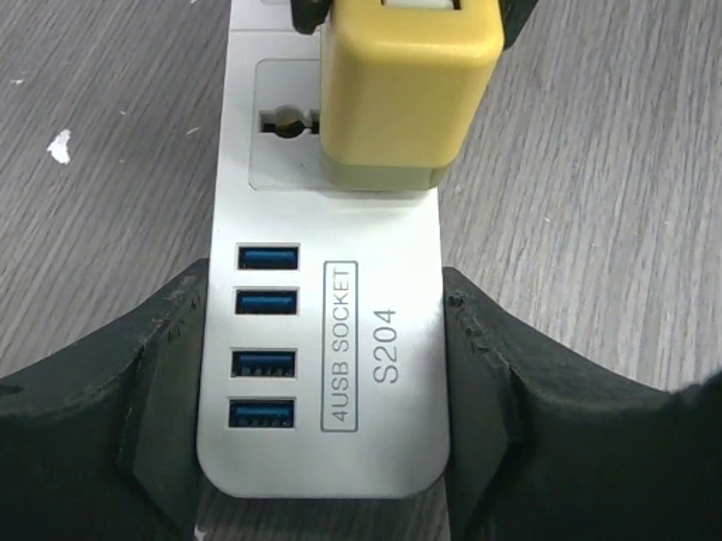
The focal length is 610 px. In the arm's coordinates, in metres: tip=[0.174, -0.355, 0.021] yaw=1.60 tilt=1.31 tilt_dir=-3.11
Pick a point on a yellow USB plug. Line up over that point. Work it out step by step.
Yellow USB plug: pixel (415, 30)
Spot straight below the gripper: (323, 279)
Offset right in the picture ~ 0.014 m
Offset up in the picture ~ 0.015 m
Picture right, in the arm's axes = (cos(yaw), sin(yaw)) = (cos(1.60), sin(1.60)) = (-0.029, 1.000)
Picture up, in the arm's axes = (-sin(yaw), cos(yaw)) = (-1.000, -0.029)
Move = offset right * picture right + offset up * picture up = 0.014 * (-0.029, 1.000) + 0.015 * (-1.000, -0.029) = (-0.015, 0.014) m
New position = tip + move = (0.174, -0.355) + (-0.015, 0.014) = (0.159, -0.341) m
Distance to move = sqrt((-0.015)**2 + 0.014**2) = 0.021 m
Lined up to begin with (within 0.02 m)? 0.021 >= 0.02, so no
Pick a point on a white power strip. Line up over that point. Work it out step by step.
White power strip: pixel (323, 424)
Spot straight below the gripper: (323, 279)
Offset right in the picture ~ 0.000 m
Offset up in the picture ~ -0.035 m
Picture right, in the arm's axes = (cos(yaw), sin(yaw)) = (cos(1.60), sin(1.60)) = (-0.029, 1.000)
Picture up, in the arm's axes = (-sin(yaw), cos(yaw)) = (-1.000, -0.029)
Move = offset right * picture right + offset up * picture up = 0.000 * (-0.029, 1.000) + (-0.035) * (-1.000, -0.029) = (0.035, 0.001) m
New position = tip + move = (0.174, -0.355) + (0.035, 0.001) = (0.209, -0.354) m
Distance to move = sqrt(0.035**2 + 0.001**2) = 0.035 m
Lined up to begin with (within 0.02 m)? 0.035 >= 0.02, so no
